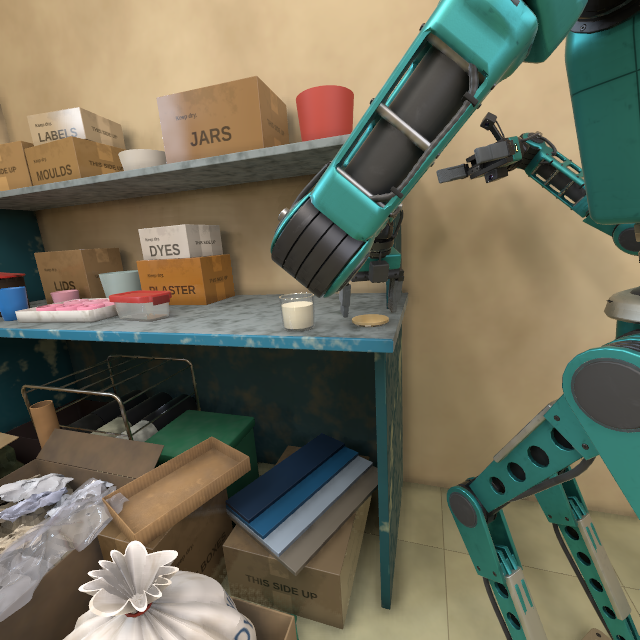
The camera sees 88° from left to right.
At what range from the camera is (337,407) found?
1.199 metres

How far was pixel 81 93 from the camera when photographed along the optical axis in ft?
4.015

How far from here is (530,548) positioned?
92.9 centimetres

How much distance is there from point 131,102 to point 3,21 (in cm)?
64.1

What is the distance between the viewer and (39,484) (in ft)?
2.841

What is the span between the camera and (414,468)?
46.76 inches

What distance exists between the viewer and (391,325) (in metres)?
0.673

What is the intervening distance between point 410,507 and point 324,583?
45.3 centimetres

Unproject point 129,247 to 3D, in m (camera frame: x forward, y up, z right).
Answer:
(1.329, 0.291, -0.765)

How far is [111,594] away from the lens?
460 mm

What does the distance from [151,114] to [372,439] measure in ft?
4.552

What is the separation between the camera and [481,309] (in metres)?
0.993

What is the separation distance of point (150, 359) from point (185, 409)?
0.241 meters

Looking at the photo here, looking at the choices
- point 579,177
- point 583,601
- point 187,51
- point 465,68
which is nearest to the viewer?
point 465,68

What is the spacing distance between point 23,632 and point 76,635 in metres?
0.215

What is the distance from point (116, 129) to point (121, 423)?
1.025 metres

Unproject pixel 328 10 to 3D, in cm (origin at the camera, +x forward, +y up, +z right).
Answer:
(92.4, 86.3, 2.4)

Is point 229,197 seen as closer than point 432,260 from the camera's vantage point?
No

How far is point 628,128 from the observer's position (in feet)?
1.041

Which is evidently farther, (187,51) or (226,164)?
(187,51)

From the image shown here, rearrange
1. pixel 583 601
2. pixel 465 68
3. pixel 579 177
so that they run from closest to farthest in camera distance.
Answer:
pixel 465 68, pixel 579 177, pixel 583 601

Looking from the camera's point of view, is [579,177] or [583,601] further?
[583,601]

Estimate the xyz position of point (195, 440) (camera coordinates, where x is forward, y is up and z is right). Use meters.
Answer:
(1.027, -0.373, -0.386)
